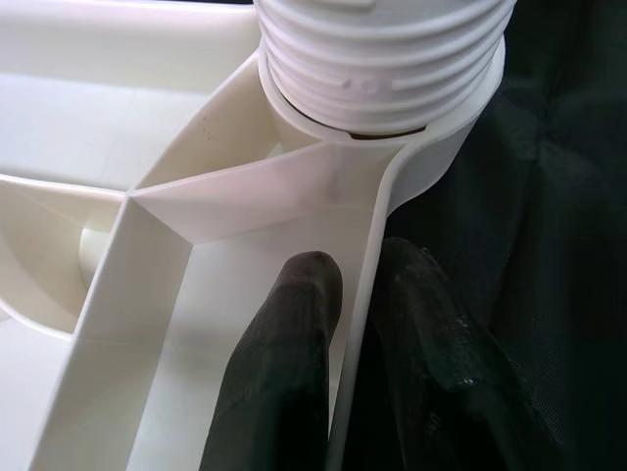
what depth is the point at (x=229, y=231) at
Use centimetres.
12.3 centimetres
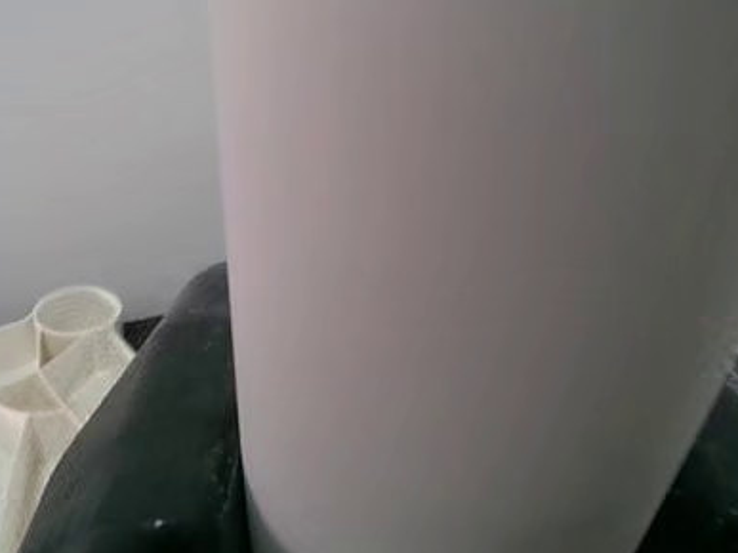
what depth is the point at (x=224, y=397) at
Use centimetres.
6.5 centimetres
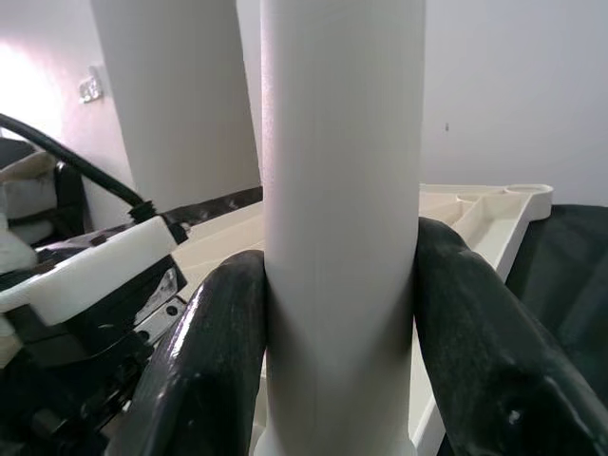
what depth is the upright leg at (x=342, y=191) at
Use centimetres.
7.3 centimetres
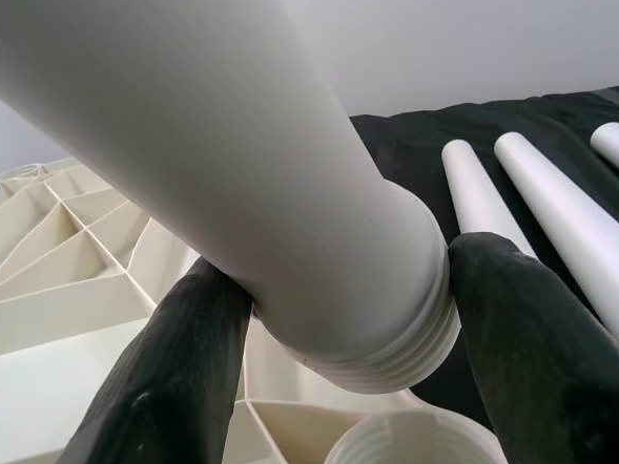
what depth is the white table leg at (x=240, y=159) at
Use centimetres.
5.8 centimetres
